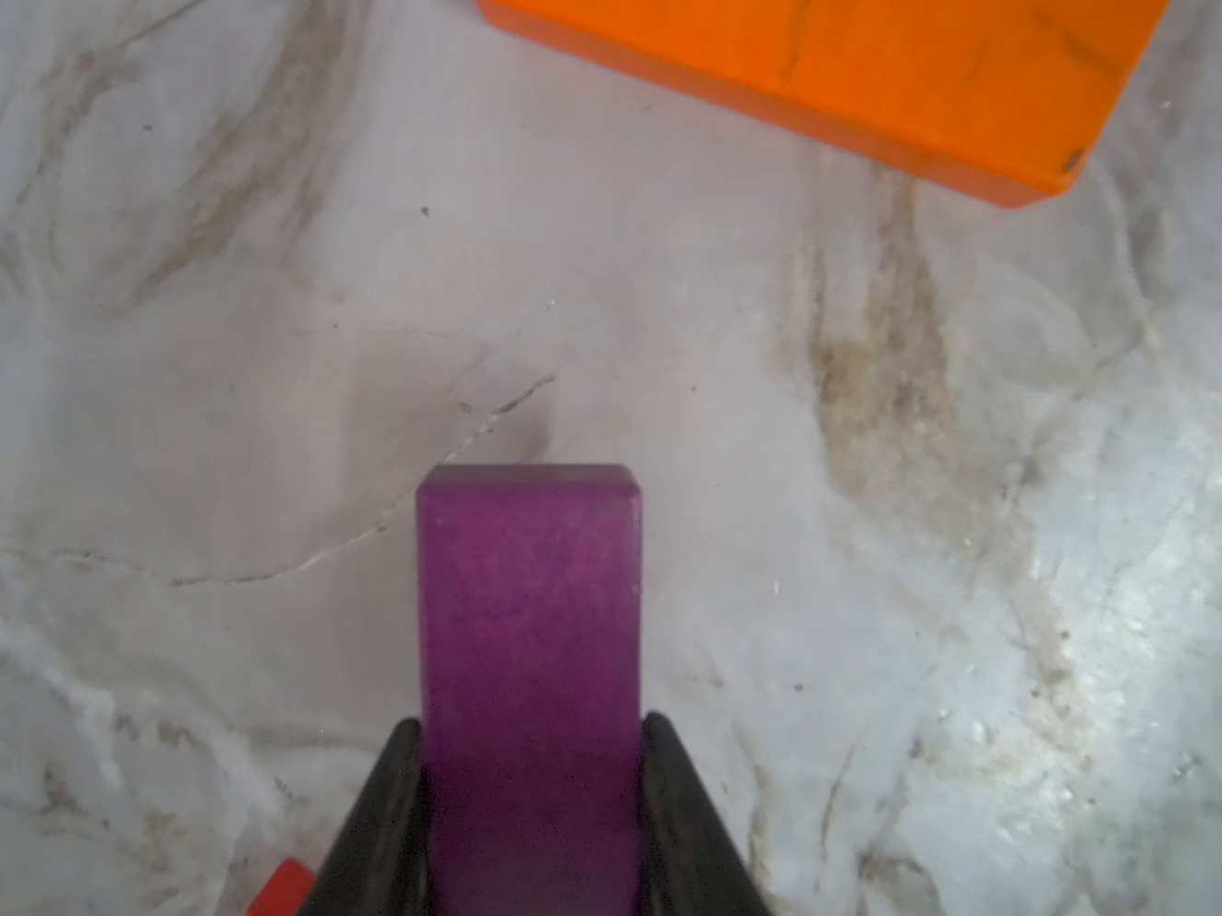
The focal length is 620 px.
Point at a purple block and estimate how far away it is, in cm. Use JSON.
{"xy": [530, 535], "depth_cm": 7.9}
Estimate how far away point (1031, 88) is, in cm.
7.9
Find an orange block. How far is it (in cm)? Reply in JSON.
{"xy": [925, 16], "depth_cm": 8.1}
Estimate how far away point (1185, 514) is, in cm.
9.3
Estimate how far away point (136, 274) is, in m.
0.132
